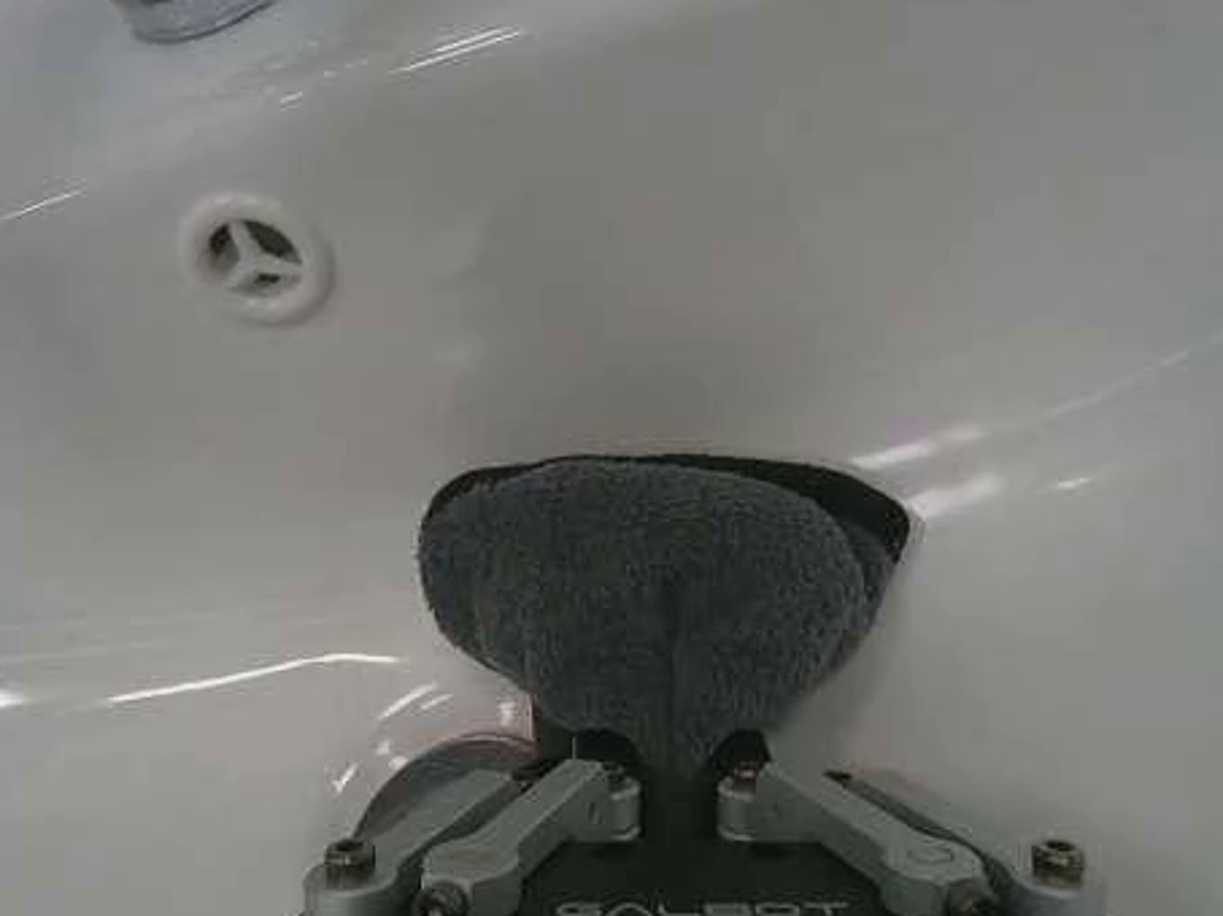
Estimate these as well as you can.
Question: In the real world, how wide is the drain?
Answer: Looks like 0.028 m.

